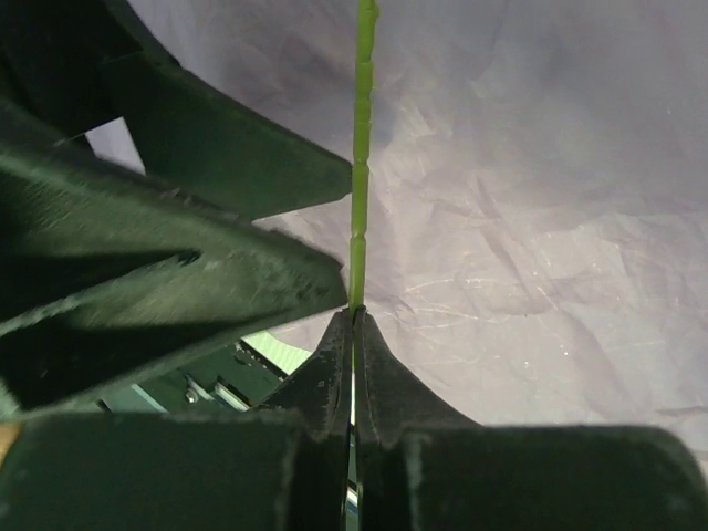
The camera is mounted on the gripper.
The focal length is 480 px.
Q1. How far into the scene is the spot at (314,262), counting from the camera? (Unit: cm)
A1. 11.1 centimetres

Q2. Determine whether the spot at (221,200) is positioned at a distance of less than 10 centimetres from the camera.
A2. No

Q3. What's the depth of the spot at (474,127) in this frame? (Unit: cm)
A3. 18.5 centimetres

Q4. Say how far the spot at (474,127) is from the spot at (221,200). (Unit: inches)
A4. 4.0 inches

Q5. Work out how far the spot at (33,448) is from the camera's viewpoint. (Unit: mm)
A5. 32 millimetres

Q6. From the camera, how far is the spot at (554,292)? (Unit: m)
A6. 0.195 metres

